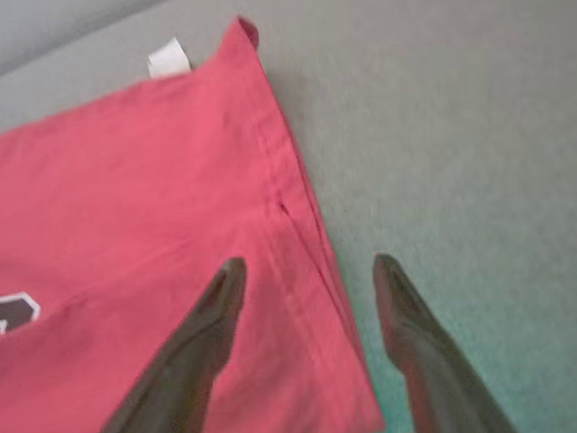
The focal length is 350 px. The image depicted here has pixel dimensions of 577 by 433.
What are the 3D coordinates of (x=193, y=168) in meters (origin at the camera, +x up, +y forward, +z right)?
(0.027, 0.200, -0.053)

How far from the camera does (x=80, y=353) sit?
153 millimetres

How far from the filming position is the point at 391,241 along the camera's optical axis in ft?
0.492

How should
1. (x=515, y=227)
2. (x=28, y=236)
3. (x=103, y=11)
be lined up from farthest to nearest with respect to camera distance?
(x=103, y=11)
(x=28, y=236)
(x=515, y=227)

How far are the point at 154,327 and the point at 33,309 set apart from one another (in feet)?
0.240

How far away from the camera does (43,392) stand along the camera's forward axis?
0.150 meters

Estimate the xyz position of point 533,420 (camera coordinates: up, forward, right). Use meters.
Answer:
(-0.066, 0.104, 0.079)

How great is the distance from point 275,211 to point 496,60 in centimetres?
14.9

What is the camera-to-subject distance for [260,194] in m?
0.177

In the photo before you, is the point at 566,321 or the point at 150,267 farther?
the point at 150,267

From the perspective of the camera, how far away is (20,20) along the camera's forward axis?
0.527 m

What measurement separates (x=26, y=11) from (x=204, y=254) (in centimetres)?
59.6

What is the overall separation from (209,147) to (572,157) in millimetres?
179

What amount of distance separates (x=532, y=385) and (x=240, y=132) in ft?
0.578

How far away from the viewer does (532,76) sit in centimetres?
17.8

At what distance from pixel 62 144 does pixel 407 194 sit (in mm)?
226

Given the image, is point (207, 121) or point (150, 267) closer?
point (150, 267)

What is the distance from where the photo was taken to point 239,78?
220mm

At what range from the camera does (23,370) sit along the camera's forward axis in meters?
0.156

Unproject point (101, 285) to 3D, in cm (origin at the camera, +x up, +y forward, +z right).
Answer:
(-3.3, 16.7, -8.9)

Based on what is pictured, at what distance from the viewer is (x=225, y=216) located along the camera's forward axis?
176mm

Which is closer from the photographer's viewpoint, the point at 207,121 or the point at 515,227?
the point at 515,227

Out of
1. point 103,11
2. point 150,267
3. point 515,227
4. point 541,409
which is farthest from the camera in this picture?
point 103,11
